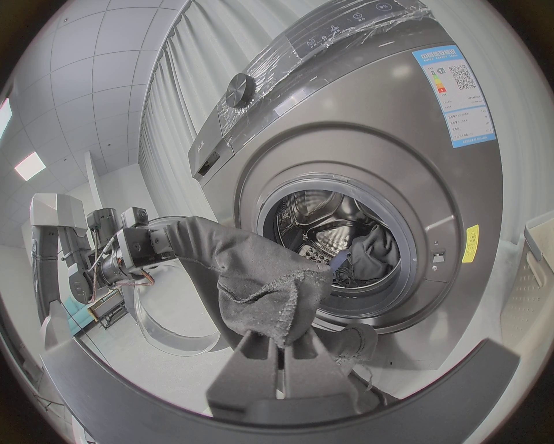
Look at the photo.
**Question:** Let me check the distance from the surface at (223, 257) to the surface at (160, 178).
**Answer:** 294.8 centimeters

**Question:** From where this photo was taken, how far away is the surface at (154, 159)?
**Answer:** 209.4 centimeters

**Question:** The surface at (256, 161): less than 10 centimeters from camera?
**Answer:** No

